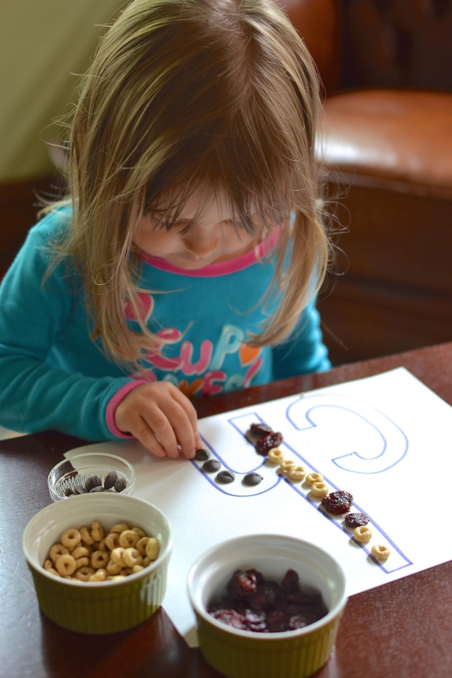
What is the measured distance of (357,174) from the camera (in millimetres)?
1490

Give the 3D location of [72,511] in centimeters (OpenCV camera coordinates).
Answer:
(-12, 14, 58)

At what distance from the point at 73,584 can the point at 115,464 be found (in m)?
0.19

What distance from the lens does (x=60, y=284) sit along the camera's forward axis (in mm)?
857

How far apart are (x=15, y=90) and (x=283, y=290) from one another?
57.4 inches

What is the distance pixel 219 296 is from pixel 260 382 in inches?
6.7

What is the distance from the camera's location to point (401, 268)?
1.54m

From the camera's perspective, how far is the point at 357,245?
1.55m

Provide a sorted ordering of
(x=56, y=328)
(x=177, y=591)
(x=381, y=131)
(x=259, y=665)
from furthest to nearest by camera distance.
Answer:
1. (x=381, y=131)
2. (x=56, y=328)
3. (x=177, y=591)
4. (x=259, y=665)

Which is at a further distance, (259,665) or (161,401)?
(161,401)

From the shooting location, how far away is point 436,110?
1.70 metres

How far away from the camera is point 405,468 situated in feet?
2.44

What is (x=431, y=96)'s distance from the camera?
1.80m

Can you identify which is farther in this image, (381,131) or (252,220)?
(381,131)

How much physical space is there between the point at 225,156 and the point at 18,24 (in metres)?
1.63

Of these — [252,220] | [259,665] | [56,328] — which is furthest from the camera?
[56,328]

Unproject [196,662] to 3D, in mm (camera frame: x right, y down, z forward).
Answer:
(-21, 230, 521)

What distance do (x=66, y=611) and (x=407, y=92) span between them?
64.6 inches

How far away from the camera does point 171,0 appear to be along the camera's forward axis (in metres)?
0.69

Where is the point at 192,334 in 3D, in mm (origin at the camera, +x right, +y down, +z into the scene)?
(-45, -7, 985)

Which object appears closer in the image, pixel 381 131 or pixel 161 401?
pixel 161 401

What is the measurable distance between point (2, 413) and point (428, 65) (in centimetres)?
148

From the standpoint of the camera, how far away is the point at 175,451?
2.44 ft
